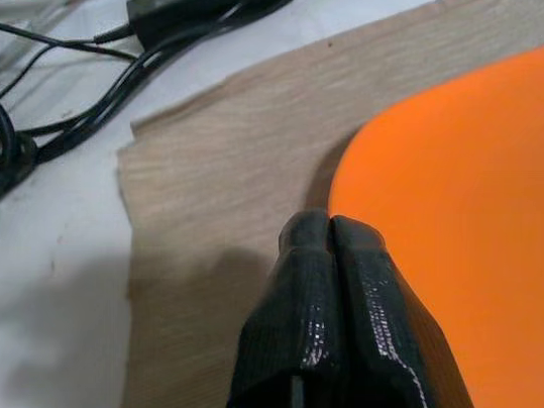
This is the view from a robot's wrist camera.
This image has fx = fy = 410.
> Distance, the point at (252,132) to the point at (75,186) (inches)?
It's about 4.4 in.
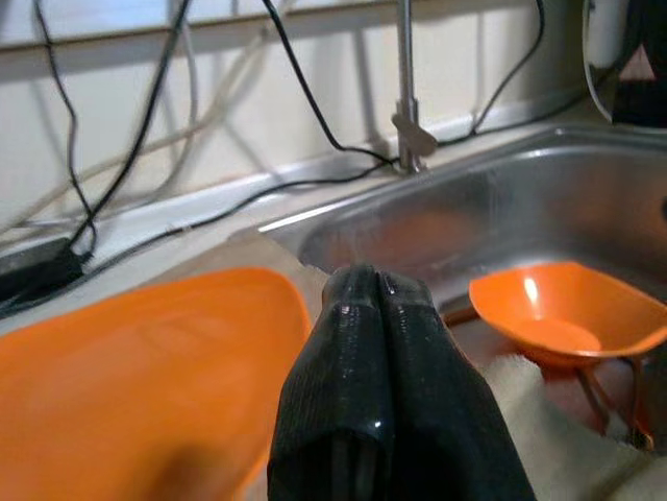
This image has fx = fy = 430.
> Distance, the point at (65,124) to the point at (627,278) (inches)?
It's about 26.9 in.
